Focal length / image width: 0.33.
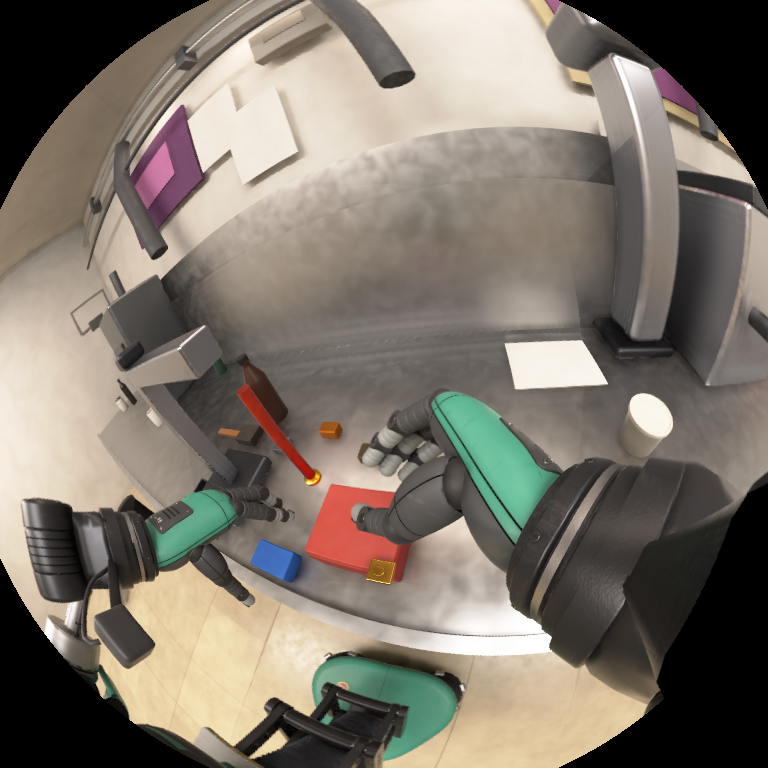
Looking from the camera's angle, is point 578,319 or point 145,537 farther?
point 578,319

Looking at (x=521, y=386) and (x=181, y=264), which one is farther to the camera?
(x=181, y=264)

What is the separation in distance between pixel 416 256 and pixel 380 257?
0.113 m

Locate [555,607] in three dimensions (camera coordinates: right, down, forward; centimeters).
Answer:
(4.1, 5.3, 3.3)

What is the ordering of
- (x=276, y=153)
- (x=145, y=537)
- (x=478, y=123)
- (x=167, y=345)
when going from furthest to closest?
(x=276, y=153) → (x=478, y=123) → (x=167, y=345) → (x=145, y=537)

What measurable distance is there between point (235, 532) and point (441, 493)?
0.599 metres

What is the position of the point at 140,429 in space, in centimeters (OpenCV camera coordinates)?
(-151.0, 28.2, 104.3)

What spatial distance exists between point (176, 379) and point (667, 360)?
46.20 inches

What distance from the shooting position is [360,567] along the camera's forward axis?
29.6cm

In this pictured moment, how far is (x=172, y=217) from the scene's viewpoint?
3.446ft

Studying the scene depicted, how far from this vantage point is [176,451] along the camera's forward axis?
75.9cm

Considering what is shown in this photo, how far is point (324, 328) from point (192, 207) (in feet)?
4.357

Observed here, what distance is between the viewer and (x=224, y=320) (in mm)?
1061

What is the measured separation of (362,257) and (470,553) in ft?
2.681

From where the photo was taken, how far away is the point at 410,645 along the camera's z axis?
0.723 ft

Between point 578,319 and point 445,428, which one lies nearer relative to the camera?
point 445,428

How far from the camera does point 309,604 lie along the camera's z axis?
0.971 ft

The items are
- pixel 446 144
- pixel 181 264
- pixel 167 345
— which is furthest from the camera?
pixel 181 264

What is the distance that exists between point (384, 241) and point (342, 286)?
0.724 ft

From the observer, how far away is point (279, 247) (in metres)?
0.765

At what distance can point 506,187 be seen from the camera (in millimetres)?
487

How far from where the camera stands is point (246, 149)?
2.387 feet

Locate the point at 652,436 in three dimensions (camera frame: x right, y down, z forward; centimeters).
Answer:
(48.6, 9.5, 26.7)
